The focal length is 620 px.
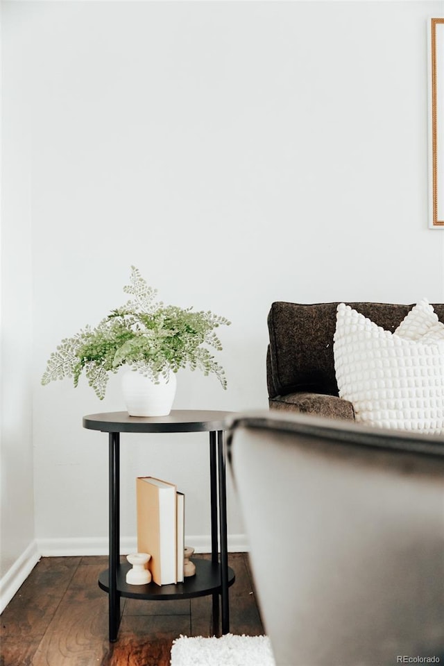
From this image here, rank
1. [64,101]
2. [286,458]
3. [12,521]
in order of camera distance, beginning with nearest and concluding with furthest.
[286,458] < [12,521] < [64,101]

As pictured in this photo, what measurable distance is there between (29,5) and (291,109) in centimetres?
106

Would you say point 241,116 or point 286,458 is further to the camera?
point 241,116

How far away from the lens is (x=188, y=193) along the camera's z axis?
7.75ft

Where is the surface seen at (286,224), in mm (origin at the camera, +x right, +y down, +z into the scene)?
(249, -416, 2385)

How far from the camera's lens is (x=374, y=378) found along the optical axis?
1671mm

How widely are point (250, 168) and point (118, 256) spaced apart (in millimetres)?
605

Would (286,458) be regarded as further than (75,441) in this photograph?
No

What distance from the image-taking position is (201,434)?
7.64 feet

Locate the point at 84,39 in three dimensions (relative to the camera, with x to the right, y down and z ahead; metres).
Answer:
(-0.52, -1.12, 2.37)

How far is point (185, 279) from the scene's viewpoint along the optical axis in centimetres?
235

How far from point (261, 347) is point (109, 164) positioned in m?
0.90

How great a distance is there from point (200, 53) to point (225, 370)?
1216 millimetres

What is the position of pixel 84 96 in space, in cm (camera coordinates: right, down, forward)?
(-52, -90, 236)

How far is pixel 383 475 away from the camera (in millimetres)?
280

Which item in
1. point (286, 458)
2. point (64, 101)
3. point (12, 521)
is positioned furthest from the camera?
point (64, 101)

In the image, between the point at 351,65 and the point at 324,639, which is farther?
the point at 351,65

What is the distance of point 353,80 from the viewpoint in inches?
94.9

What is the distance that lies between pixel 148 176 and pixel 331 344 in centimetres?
96

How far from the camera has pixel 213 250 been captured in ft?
7.74

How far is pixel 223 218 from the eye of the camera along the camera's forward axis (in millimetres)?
2365

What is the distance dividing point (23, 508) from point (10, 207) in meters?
1.03

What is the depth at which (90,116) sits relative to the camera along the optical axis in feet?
7.73
